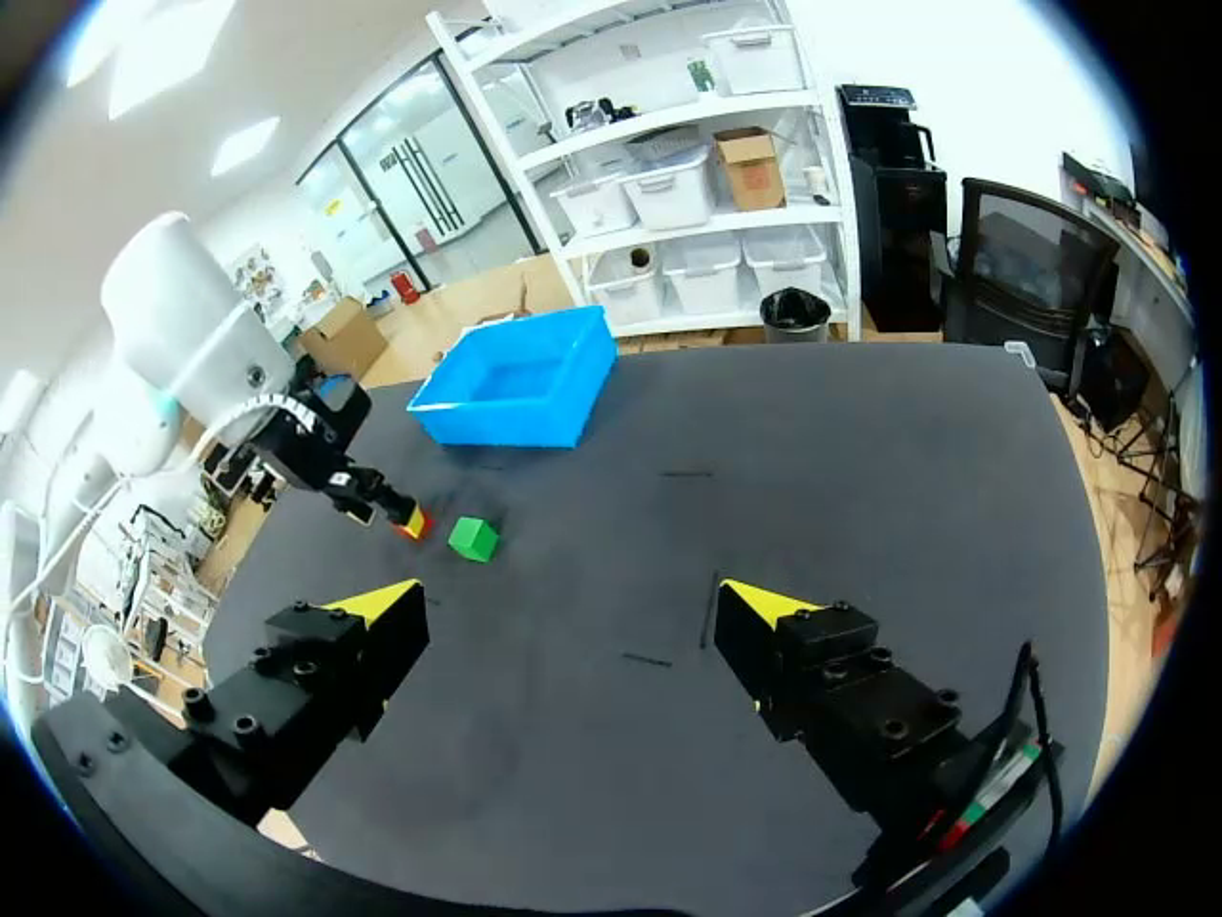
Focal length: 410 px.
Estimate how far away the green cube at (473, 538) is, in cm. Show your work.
True size ≈ 4.7 cm
Edges: (452, 527), (497, 550)
Apparent size = √((497 - 452)² + (550 - 527)²) = 51 px
Depth = focal length · true size / apparent size = 410 · 4.7 / 51 = 37.8 cm
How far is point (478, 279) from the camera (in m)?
3.396
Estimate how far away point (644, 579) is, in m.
0.291
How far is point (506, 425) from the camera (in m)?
0.424
